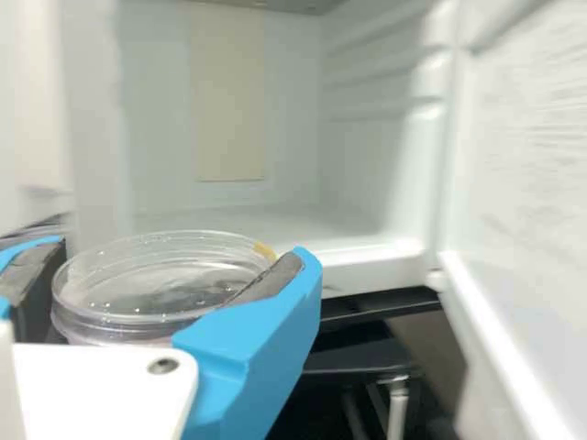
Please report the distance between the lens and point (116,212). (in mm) 299mm
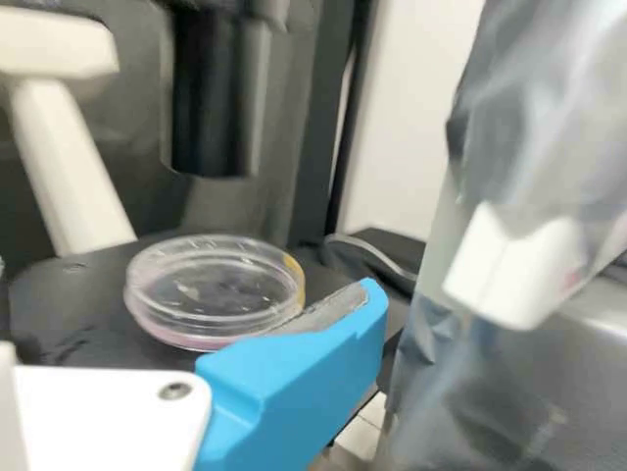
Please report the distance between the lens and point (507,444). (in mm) 117mm
